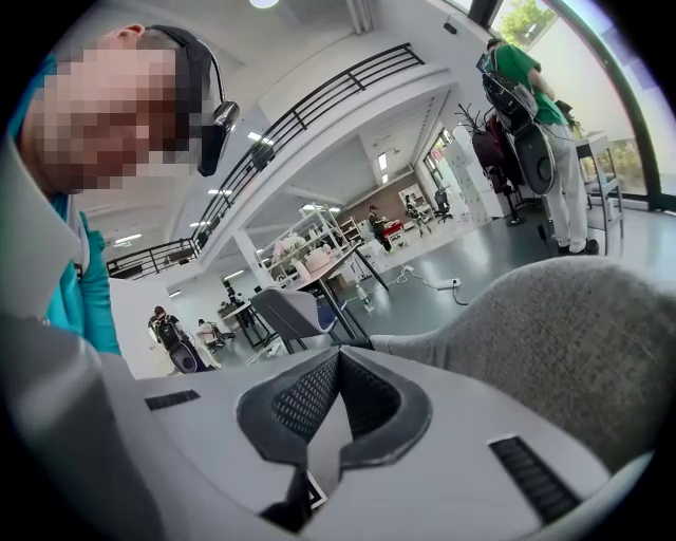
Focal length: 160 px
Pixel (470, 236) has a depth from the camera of 2.08 m.
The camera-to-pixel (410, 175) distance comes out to 5.39 m.
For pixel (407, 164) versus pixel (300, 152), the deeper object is pixel (407, 164).
